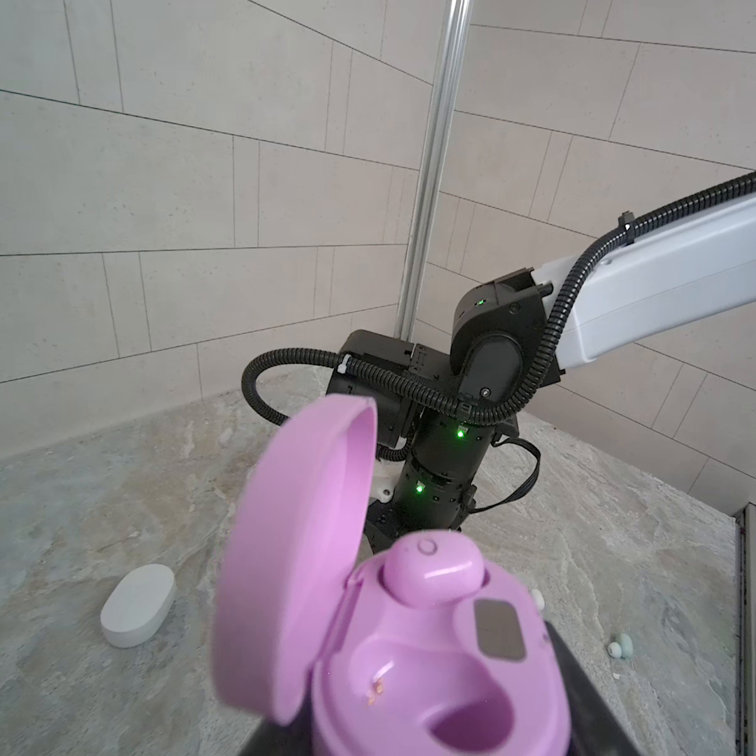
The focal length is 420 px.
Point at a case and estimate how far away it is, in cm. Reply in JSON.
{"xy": [429, 654], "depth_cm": 6.9}
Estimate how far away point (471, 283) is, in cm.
86.9
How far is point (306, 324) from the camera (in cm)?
76.3
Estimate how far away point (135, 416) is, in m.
0.576
